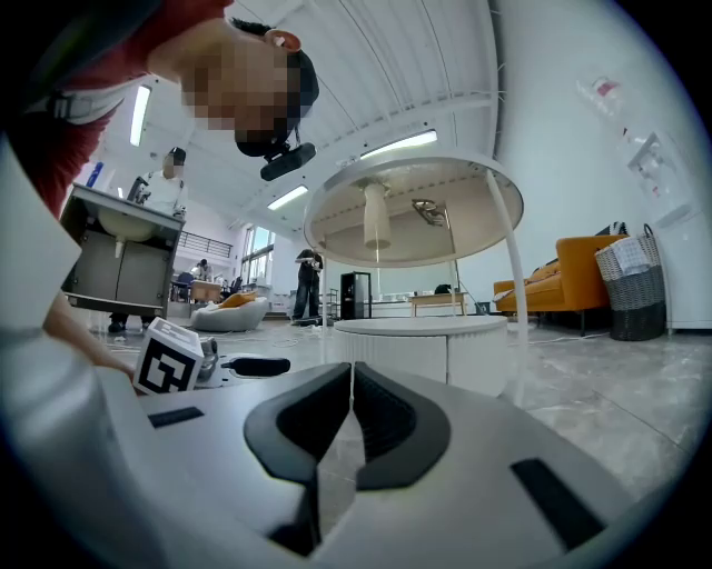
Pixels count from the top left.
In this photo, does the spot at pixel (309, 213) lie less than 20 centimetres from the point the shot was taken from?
No.
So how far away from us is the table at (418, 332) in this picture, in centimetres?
23.4 centimetres.
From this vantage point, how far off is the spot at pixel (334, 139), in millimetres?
2101 millimetres.
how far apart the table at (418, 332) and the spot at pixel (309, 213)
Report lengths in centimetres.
29.1 centimetres.
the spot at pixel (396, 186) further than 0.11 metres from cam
Yes.
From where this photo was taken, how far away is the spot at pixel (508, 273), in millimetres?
2412 millimetres.
